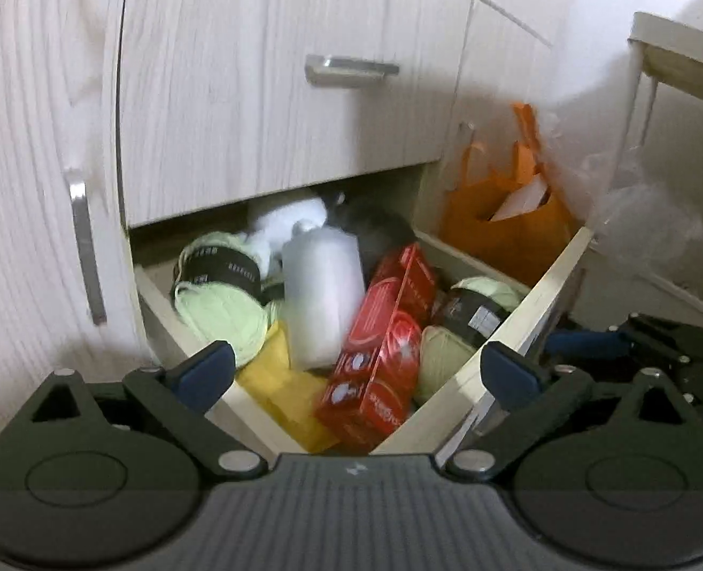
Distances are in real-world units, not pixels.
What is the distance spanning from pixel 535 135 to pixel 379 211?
1.026ft

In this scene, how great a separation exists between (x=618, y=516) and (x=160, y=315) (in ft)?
1.101

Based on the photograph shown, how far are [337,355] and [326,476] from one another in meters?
0.266

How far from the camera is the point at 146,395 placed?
0.084m

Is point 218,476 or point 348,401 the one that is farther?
point 348,401

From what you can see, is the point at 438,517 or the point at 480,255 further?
the point at 480,255

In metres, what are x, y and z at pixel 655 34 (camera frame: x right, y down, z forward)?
(0.343, -0.283, 0.282)

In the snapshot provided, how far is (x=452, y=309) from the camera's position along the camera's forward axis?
0.330m

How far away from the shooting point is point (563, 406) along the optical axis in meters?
0.078

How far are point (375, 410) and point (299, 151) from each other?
0.724ft

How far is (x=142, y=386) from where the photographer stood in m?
0.088

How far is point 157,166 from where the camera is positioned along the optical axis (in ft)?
0.782

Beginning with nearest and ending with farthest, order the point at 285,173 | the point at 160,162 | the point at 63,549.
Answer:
the point at 63,549 < the point at 160,162 < the point at 285,173

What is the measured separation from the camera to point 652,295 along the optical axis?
0.381 meters

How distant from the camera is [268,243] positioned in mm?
399

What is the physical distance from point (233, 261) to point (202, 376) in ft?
0.808

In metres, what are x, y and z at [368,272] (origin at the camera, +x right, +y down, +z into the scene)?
(0.016, -0.013, 0.400)

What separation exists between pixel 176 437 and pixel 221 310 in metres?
0.263

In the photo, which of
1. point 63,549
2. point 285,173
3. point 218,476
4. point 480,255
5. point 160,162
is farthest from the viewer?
point 480,255

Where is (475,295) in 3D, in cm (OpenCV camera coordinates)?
(10.5, 0.9, 33.0)

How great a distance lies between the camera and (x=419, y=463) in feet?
0.218

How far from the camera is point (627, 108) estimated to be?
1.144 feet

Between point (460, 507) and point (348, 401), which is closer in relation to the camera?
point (460, 507)
